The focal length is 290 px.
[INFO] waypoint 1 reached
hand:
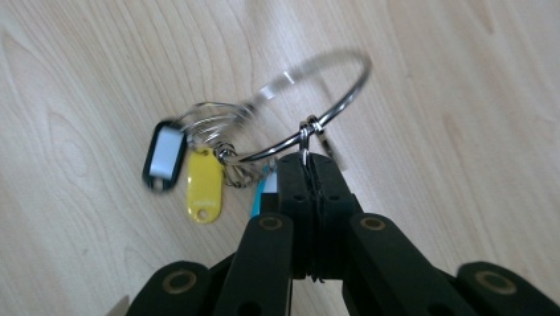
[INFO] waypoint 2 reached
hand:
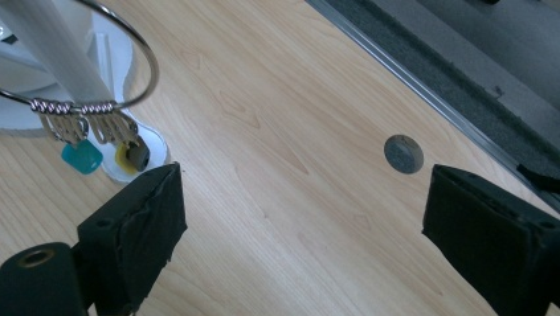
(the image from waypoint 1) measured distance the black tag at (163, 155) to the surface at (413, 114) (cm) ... 16.0
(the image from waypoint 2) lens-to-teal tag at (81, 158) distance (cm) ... 20.4
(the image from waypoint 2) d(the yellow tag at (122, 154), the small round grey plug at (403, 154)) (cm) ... 28.7
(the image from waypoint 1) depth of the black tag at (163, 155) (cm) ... 17.2
